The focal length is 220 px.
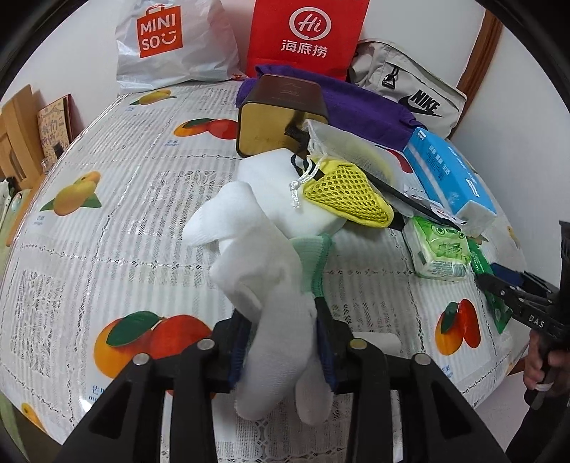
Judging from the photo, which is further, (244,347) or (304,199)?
(304,199)

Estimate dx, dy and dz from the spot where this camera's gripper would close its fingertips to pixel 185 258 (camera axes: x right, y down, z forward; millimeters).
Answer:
(-63, -27, 4)

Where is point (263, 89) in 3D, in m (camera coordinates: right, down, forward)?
(-0.018, -0.152, 0.171)

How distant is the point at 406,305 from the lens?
0.145 m

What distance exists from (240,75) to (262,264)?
1.482 ft

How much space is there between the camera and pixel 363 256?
162 millimetres

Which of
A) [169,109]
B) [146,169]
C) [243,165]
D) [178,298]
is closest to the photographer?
[178,298]

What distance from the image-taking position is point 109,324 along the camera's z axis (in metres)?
0.099

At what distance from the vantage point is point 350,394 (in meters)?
0.107

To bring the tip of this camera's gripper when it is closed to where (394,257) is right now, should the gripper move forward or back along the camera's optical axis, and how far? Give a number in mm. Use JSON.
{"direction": "forward", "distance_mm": 37}

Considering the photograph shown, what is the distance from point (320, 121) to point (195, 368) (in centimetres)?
19.1

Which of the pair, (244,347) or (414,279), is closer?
(244,347)

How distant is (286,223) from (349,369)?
0.089 m

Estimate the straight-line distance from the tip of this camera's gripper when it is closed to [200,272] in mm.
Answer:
55

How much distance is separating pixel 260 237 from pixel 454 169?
0.254 meters

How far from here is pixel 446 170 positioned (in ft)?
0.651

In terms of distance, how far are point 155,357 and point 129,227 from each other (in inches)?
3.82

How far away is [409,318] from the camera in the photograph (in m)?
0.140

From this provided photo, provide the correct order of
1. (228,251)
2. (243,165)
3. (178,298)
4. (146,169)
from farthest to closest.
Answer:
1. (146,169)
2. (243,165)
3. (178,298)
4. (228,251)

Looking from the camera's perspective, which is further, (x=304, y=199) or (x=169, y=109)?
(x=169, y=109)

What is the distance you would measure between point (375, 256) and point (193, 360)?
5.84 inches

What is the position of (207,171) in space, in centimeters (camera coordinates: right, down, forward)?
(-6.7, -6.9, 18.2)

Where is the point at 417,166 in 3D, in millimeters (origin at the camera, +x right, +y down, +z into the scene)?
(197, -118, 258)

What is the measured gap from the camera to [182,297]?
4.76 inches

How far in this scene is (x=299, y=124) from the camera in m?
0.167

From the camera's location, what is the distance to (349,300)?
14.0cm

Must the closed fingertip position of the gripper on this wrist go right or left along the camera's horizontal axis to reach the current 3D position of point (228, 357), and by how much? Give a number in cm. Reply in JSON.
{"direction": "left", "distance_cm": 1.9}
